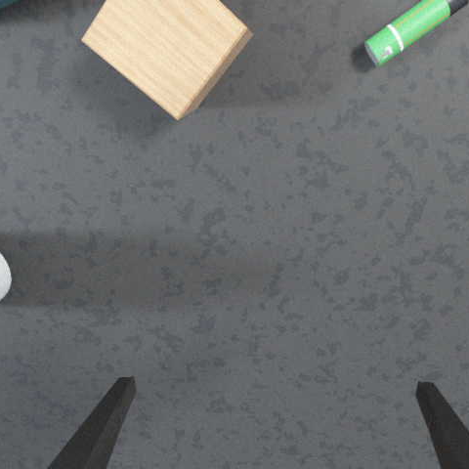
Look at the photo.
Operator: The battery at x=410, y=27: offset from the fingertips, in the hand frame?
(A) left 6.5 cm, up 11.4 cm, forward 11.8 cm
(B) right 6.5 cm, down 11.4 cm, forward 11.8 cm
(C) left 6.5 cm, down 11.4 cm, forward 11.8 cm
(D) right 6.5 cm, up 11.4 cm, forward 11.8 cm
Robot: D
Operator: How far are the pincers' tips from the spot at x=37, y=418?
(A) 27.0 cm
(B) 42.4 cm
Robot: A
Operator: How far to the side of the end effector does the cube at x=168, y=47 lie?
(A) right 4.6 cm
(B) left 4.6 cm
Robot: B
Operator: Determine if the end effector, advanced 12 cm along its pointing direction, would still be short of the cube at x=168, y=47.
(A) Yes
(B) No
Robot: B
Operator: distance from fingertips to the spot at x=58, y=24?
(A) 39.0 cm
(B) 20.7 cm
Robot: B
